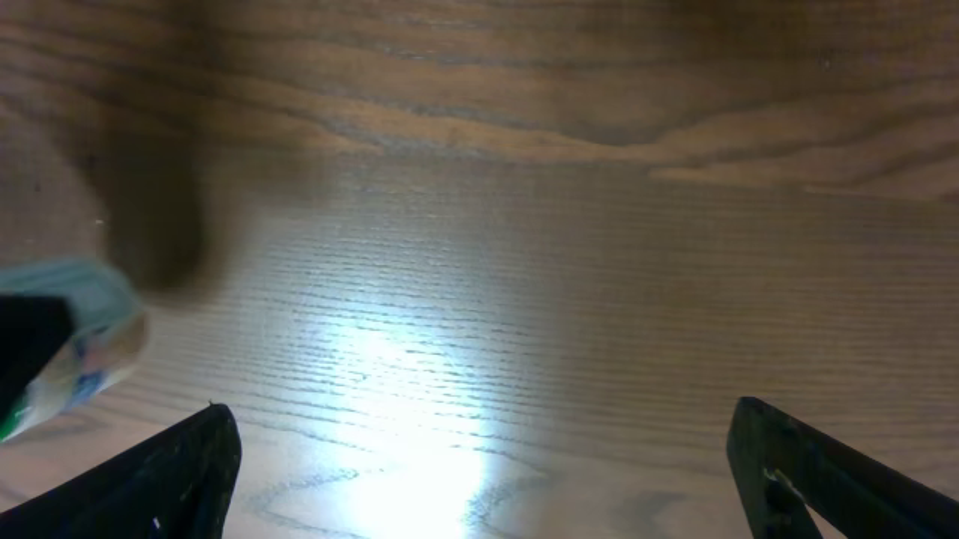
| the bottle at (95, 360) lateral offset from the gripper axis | 16.2 cm left. |
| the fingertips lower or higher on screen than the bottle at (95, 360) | Lower. |
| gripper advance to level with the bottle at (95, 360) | 9.7 cm. |
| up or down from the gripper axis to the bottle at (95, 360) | Down. |
